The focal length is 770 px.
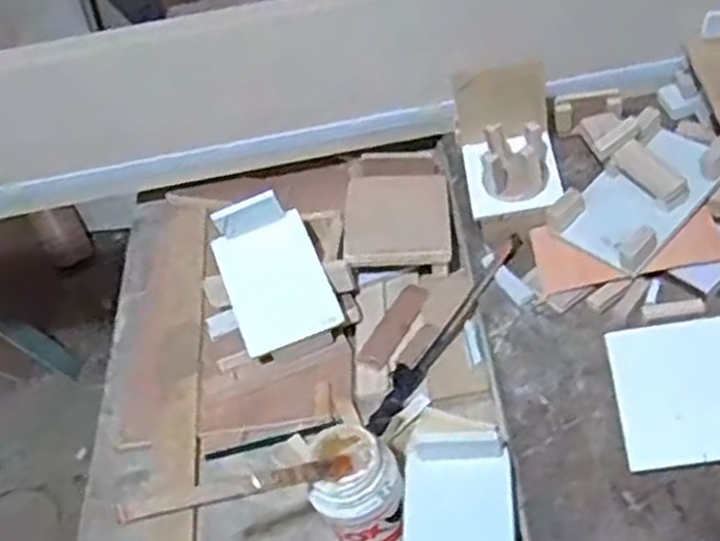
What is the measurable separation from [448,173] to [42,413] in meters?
1.42

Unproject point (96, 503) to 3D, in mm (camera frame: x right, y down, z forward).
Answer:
(-259, 237, 804)

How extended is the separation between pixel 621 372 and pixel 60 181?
0.78 m

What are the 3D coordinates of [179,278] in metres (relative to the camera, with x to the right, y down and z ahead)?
(-0.212, 0.014, 0.979)

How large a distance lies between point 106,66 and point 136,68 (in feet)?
0.13

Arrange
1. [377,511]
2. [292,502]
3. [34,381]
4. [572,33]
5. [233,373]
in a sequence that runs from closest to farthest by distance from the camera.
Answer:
[377,511] < [292,502] < [233,373] < [572,33] < [34,381]

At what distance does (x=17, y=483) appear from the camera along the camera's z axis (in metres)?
1.87

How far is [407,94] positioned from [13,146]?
0.59 metres

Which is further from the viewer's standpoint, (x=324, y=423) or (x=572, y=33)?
(x=572, y=33)

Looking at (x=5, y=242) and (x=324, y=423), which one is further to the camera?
(x=5, y=242)

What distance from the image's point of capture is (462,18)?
1102 mm

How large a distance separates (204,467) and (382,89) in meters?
0.66

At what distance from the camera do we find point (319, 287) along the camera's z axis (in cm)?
84.3

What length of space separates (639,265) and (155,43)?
80.6 cm

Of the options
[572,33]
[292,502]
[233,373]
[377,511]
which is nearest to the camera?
[377,511]

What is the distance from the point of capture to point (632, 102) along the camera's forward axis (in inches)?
38.88

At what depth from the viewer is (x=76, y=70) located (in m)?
1.22

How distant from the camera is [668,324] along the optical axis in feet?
2.38

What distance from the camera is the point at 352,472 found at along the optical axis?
2.078 feet

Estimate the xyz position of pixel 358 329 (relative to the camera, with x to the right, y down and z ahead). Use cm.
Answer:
(0.4, 6.9, 87.1)

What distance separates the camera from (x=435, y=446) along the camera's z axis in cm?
68.3

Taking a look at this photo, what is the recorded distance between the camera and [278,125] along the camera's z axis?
4.202 ft

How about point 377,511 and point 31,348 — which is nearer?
point 377,511
